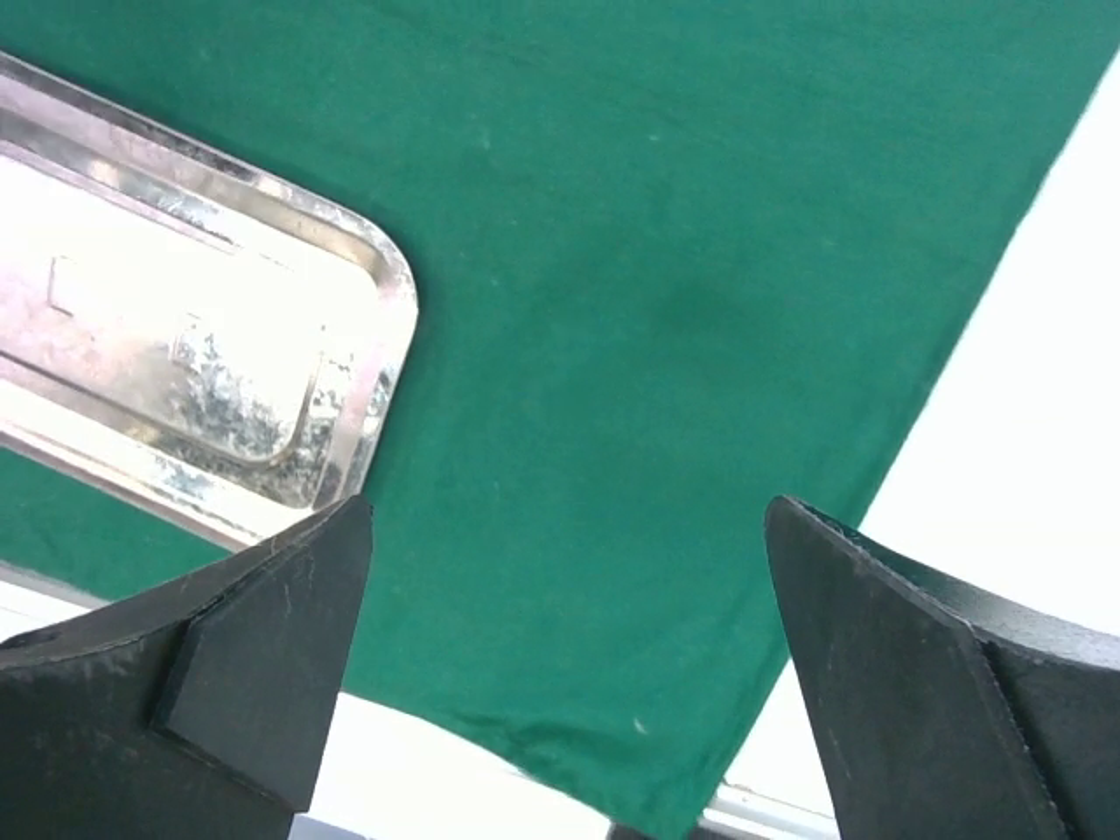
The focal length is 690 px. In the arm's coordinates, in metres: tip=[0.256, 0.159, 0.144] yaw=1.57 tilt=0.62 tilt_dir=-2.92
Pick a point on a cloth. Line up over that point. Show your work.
Cloth: pixel (702, 231)
Where the gripper would land: (622, 388)
Error right in the image ≈ 0.029 m
Error up in the image ≈ 0.059 m
Image right, in the arm's axes = (cos(yaw), sin(yaw)) = (cos(1.57), sin(1.57)) = (0.001, 1.000)
Image up, in the arm's axes = (-sin(yaw), cos(yaw)) = (-1.000, 0.001)
Move = error right · image right + error up · image up = 0.029 · (0.001, 1.000) + 0.059 · (-1.000, 0.001) = (-0.059, 0.029) m
Goal = tip + move = (0.256, 0.159) + (-0.059, 0.029) = (0.197, 0.188) m
Length of the move = √((-0.059)² + 0.029²) = 0.066 m
Lined up before moving (within 0.02 m)? 0.066 ≥ 0.02, so no
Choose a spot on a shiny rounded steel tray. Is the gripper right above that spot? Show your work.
Shiny rounded steel tray: pixel (207, 322)
Where the gripper would land: (622, 388)
Error right in the image ≈ -0.173 m
Error up in the image ≈ 0.024 m
Image right, in the arm's axes = (cos(yaw), sin(yaw)) = (cos(1.57), sin(1.57)) = (0.001, 1.000)
Image up, in the arm's axes = (-sin(yaw), cos(yaw)) = (-1.000, 0.001)
Move = error right · image right + error up · image up = -0.173 · (0.001, 1.000) + 0.024 · (-1.000, 0.001) = (-0.024, -0.173) m
Goal = tip + move = (0.256, 0.159) + (-0.024, -0.173) = (0.232, -0.014) m
Length of the move = √((-0.024)² + (-0.173)²) = 0.175 m
Lined up (within 0.02 m)? 0.175 ≥ 0.02, so no
